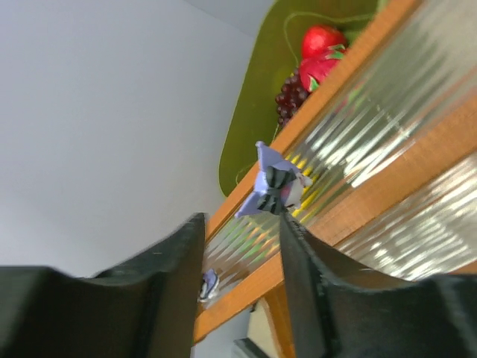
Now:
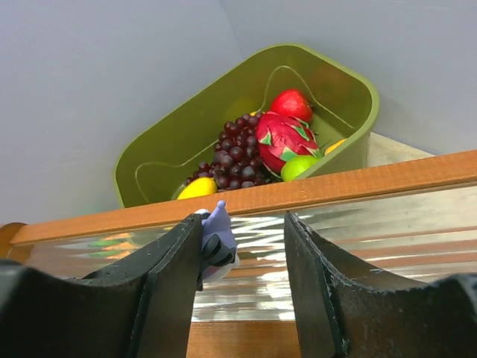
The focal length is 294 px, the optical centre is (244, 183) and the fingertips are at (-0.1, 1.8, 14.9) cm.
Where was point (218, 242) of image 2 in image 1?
[273, 170]
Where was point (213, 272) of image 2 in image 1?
[288, 194]
